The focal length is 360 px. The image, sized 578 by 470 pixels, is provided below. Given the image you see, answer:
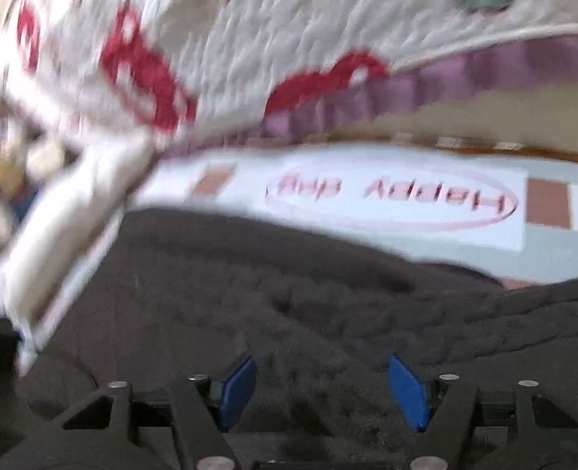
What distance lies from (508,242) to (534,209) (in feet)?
0.153

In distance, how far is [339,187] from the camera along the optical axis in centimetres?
36.3

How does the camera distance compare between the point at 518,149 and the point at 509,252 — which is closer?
the point at 509,252

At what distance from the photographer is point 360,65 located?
32.6 centimetres

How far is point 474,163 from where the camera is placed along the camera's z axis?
31.8cm

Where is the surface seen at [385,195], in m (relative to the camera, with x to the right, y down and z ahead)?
(0.089, -0.039, 0.331)

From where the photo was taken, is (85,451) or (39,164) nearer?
(85,451)

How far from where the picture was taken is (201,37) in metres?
0.385

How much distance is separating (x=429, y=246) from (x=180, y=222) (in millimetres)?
252

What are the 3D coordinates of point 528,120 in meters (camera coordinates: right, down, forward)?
(0.235, -0.124, 0.293)

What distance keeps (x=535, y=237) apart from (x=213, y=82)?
40.0 centimetres

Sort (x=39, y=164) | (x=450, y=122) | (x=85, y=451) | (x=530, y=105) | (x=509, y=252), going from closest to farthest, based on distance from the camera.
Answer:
1. (x=85, y=451)
2. (x=509, y=252)
3. (x=530, y=105)
4. (x=450, y=122)
5. (x=39, y=164)

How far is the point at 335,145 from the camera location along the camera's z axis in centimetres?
42.2

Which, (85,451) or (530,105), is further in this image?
(530,105)

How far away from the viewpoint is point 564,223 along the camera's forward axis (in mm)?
231

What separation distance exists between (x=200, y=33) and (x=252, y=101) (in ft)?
0.367

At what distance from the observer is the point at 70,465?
4.8 cm

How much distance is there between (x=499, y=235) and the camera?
250mm

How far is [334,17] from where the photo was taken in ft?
0.988

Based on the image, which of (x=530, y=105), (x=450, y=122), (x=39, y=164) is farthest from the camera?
(x=39, y=164)

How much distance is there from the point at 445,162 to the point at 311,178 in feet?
0.470

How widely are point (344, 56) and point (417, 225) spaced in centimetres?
18.3

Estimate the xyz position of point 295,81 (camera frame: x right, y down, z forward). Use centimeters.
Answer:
(0.4, -17.1, 37.6)
